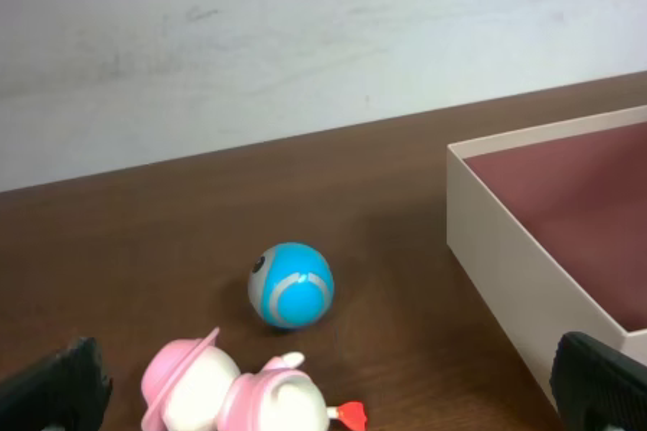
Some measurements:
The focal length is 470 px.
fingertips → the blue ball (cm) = 21.1
